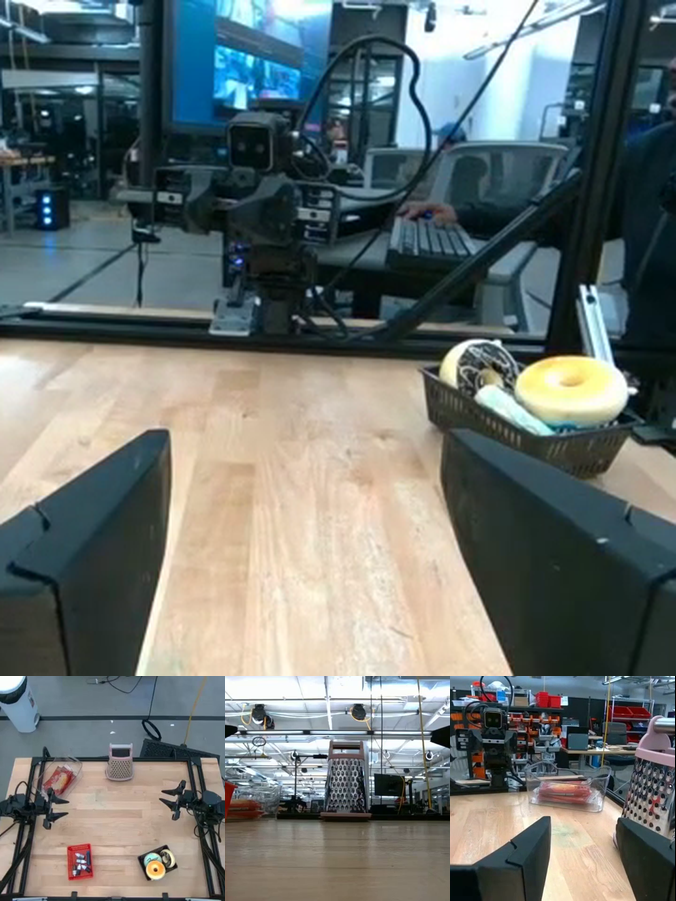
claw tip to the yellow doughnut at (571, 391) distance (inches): 18
